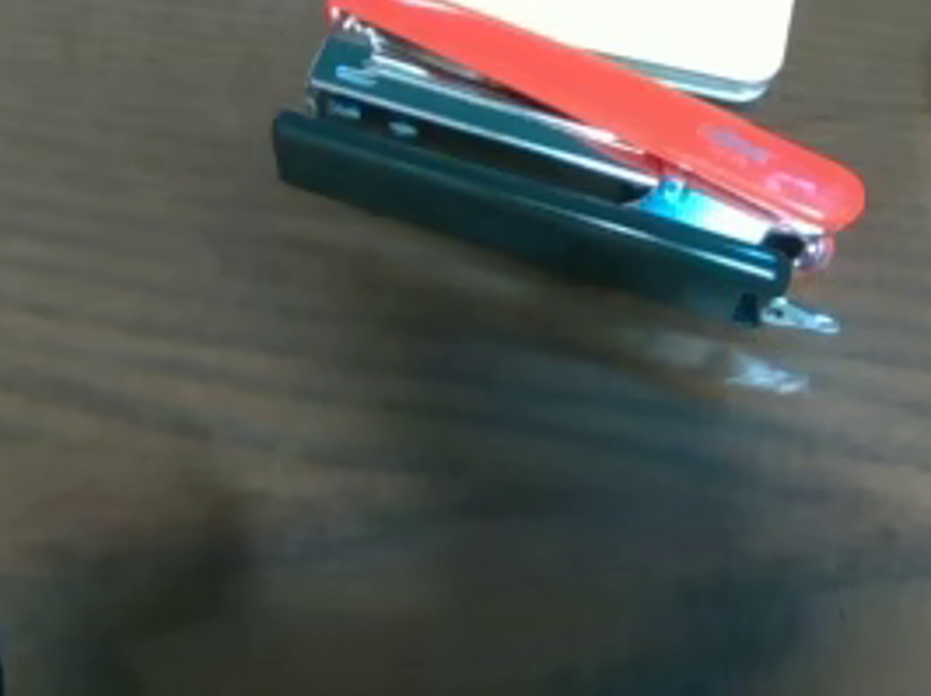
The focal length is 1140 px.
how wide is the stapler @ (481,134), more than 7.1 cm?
No.

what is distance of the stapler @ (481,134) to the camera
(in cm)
About 19.7 cm.

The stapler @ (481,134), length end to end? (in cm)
About 9.7 cm.

